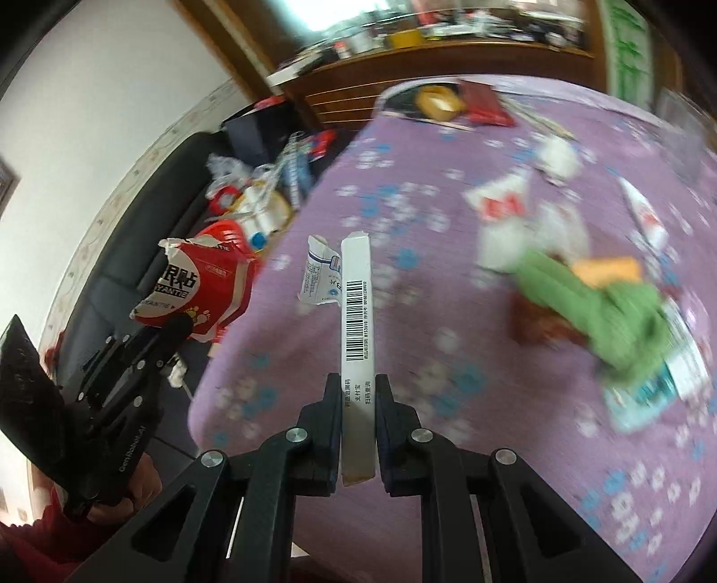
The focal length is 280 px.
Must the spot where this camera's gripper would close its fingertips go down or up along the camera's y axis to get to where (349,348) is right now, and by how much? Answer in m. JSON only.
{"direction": "up", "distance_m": 0.019}

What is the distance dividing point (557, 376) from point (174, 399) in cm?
109.3

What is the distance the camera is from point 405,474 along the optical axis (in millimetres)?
68

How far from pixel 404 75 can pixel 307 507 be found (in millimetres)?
1013

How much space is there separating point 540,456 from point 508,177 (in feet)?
0.912

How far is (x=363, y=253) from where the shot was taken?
137mm

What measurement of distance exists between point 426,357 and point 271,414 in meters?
0.162

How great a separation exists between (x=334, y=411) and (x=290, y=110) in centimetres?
132.4

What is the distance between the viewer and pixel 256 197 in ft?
2.911

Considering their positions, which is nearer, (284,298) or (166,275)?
(166,275)

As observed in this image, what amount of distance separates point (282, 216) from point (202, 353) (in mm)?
544

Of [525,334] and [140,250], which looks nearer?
[525,334]

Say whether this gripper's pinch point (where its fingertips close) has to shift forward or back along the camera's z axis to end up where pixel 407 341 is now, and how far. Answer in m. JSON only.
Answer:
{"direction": "forward", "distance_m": 0.109}

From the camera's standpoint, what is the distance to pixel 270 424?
0.251 m

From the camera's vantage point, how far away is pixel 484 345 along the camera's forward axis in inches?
8.20

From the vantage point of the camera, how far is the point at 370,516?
17.7 centimetres

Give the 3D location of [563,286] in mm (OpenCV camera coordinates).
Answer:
(140, -15, 144)

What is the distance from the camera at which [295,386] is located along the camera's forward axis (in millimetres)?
262

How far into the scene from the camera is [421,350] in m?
0.230

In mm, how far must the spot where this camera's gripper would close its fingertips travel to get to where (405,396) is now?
104

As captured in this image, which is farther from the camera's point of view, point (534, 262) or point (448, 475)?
point (534, 262)

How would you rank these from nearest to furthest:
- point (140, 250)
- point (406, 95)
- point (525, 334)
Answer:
1. point (525, 334)
2. point (406, 95)
3. point (140, 250)

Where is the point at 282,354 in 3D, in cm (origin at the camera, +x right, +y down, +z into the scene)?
(-7.6, 4.8, 28.5)

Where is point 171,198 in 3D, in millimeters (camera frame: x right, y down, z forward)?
(-808, -491, 951)

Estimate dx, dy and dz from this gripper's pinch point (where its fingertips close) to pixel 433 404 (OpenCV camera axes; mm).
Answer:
(63, 39, 76)

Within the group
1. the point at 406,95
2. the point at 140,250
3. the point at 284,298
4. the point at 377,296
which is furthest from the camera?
the point at 140,250

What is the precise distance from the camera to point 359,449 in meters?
0.102
